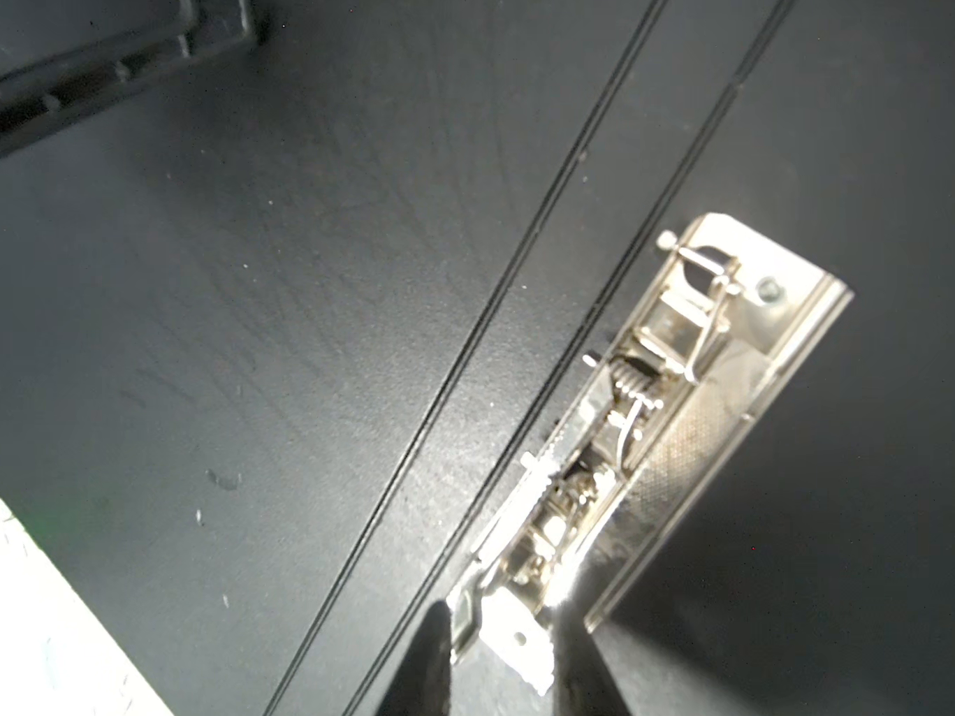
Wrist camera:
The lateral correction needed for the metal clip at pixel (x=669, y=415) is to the right.
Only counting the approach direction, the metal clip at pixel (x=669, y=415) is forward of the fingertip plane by 1.6 cm.
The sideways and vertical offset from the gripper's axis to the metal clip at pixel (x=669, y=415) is 3.4 cm right and 3.7 cm up.
